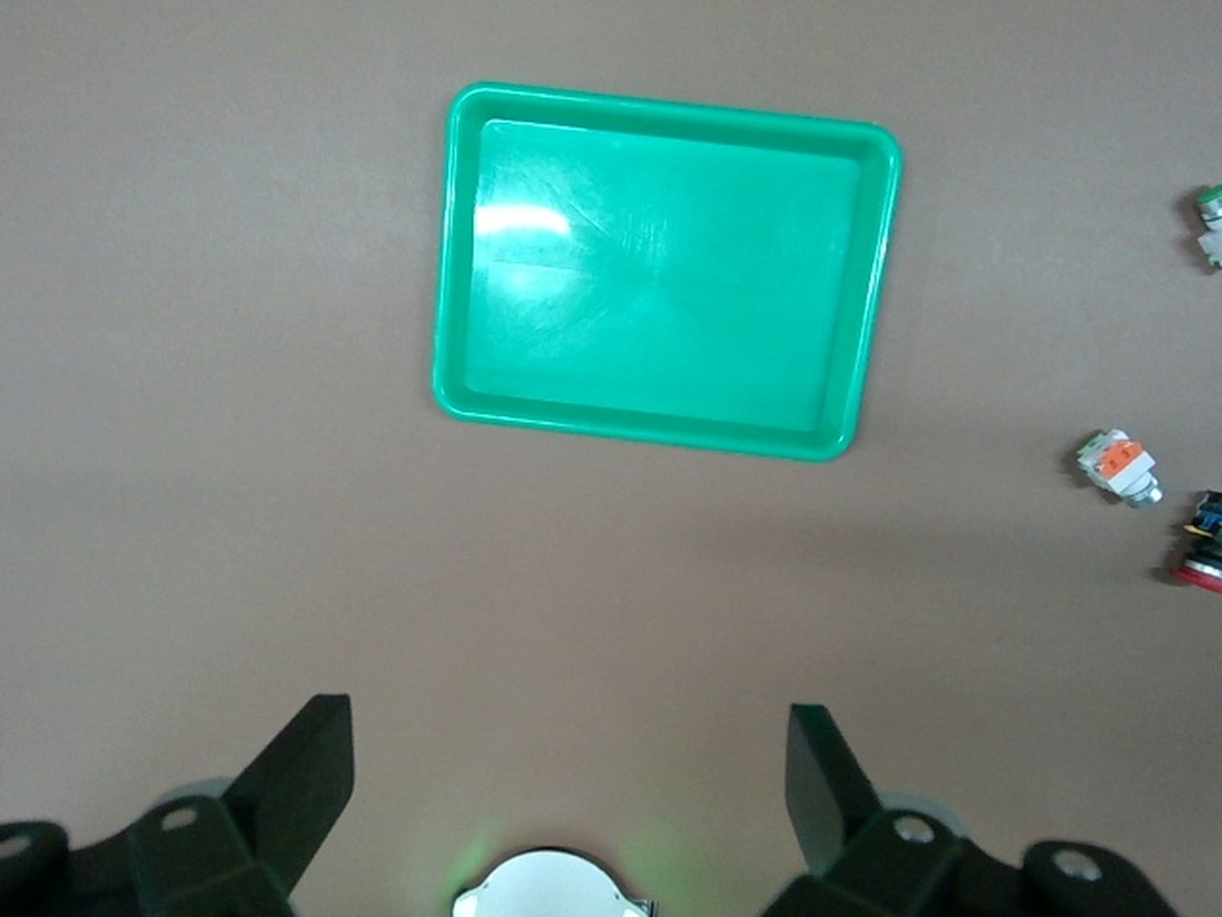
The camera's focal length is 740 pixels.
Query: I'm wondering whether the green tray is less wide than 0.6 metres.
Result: Yes
